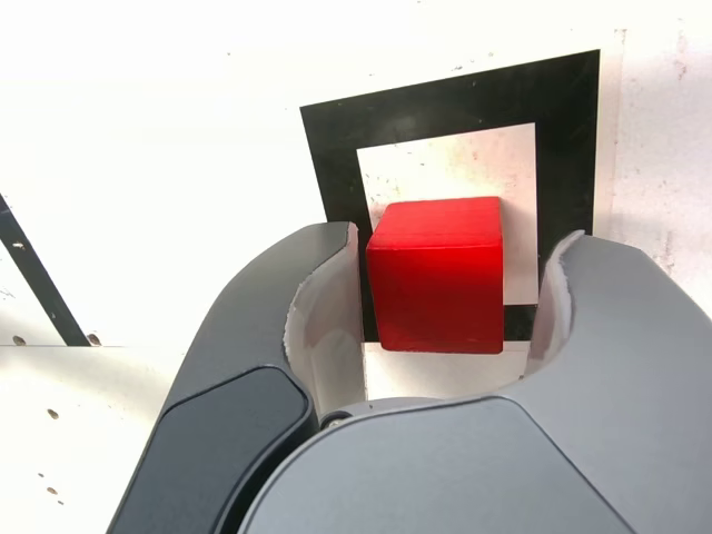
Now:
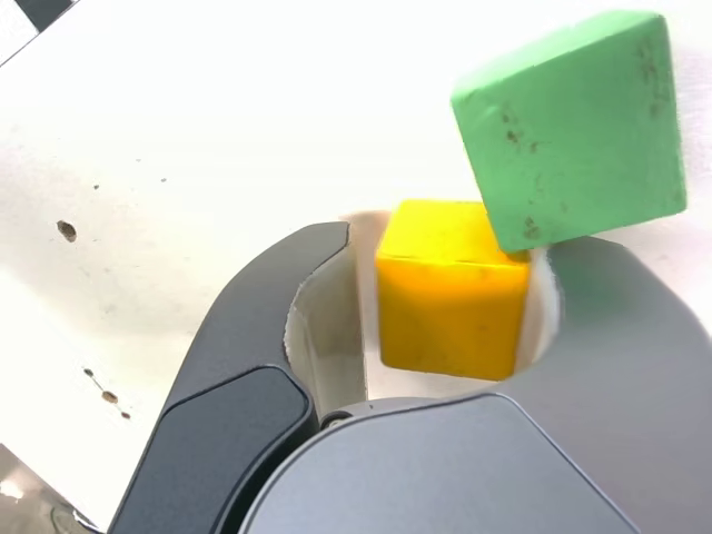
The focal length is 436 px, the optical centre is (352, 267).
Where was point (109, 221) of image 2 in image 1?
[83, 420]
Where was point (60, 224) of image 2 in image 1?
[49, 410]
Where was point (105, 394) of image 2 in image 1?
[49, 489]
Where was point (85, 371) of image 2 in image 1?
[38, 474]
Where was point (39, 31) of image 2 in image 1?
[67, 345]
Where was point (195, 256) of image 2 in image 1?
[133, 452]
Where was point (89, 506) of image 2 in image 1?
out of view
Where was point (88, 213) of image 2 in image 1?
[70, 412]
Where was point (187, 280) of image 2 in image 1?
[125, 459]
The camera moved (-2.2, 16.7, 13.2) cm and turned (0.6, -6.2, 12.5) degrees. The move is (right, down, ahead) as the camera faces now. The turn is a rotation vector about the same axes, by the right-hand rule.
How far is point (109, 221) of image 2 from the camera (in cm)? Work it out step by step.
Match in image 1: (83, 420)
Lens distortion: small
Corrected for the turn = (83, 420) rotated by (-0.6, 6.2, -12.5) degrees = (180, 464)
Parallax in y = 464 - 221 = 243 px
Pixels from centre = 464 - 267 = 197 px
Depth = (focal length × move down - pixels from centre × move ahead) / parallax = (436 × 16.7 - 197 × 13.2) / 243 = (7281.2 - 2600.4) / 243 = 4680.8 / 243 = 19.3 cm
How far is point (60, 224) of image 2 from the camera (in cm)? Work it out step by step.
Match in image 1: (49, 410)
Lens distortion: small
Corrected for the turn = (49, 410) rotated by (-0.6, 6.2, -12.5) degrees = (148, 460)
Parallax in y = 460 - 224 = 236 px
Pixels from centre = 460 - 267 = 193 px
Depth = (focal length × move down - pixels from centre × move ahead) / parallax = (436 × 16.7 - 193 × 13.2) / 236 = (7281.2 - 2547.6) / 236 = 4733.6 / 236 = 20.1 cm
